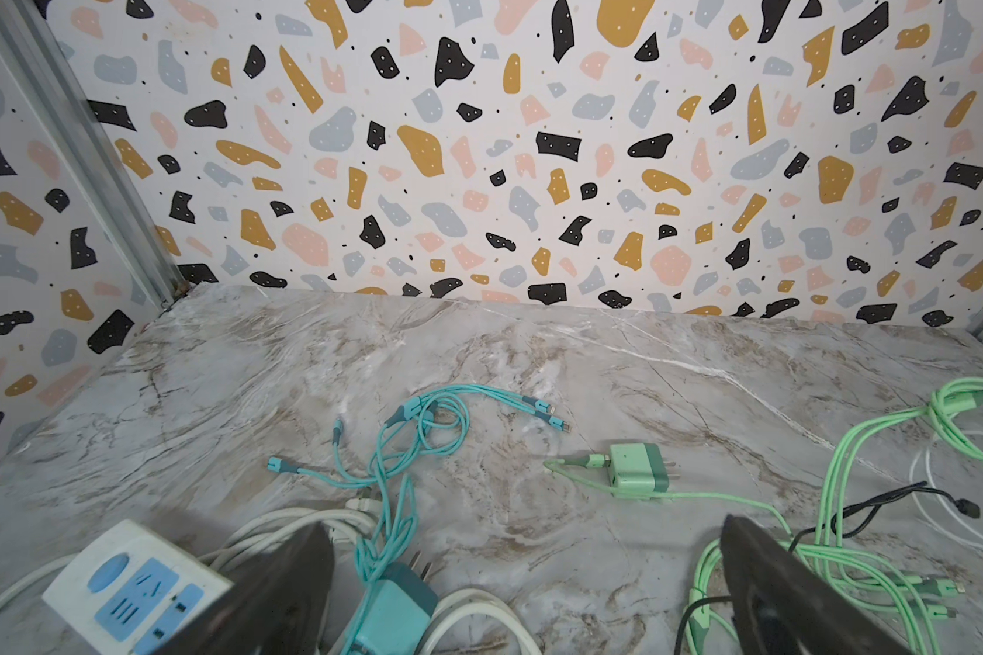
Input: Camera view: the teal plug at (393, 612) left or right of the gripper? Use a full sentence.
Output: Measured against the claw, the teal plug at (393, 612) lies left.
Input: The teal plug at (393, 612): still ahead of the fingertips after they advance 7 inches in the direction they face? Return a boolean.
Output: False
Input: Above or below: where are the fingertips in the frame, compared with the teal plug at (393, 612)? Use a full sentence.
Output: The fingertips appear above the teal plug at (393, 612) in the frame.
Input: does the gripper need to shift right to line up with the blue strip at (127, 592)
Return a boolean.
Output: False
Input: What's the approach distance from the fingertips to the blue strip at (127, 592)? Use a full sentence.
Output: The axial distance from the jaws to the blue strip at (127, 592) is 8.0 centimeters.
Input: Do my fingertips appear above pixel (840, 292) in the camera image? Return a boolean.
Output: False.
